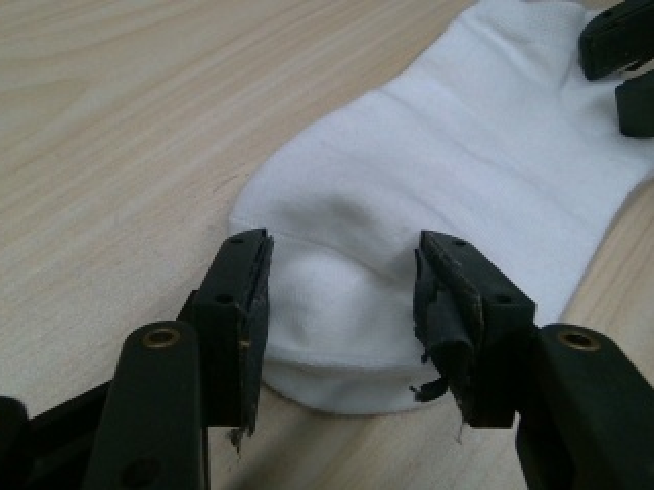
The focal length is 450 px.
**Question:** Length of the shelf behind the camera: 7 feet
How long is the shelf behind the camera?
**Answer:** The shelf behind the camera is 7 feet long.

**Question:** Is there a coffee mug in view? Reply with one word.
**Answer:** No

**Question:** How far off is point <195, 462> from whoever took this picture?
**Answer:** 4.6 centimeters

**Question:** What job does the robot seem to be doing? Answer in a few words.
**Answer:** Handling or folding laundry

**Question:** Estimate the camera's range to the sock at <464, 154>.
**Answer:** 13.0 centimeters

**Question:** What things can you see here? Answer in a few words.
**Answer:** A white sock, black grippers, a wooden surface

